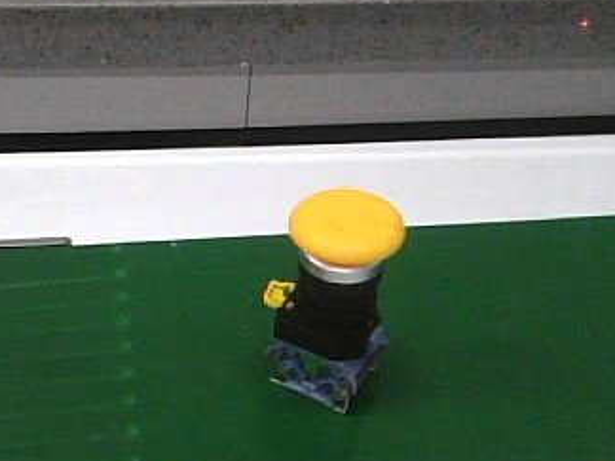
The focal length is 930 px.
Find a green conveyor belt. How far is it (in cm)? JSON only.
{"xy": [570, 353], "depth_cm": 36.6}
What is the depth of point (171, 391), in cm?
35.2
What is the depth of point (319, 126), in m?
0.60
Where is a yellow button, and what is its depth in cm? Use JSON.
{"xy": [342, 226], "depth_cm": 30.2}
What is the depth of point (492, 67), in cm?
57.1
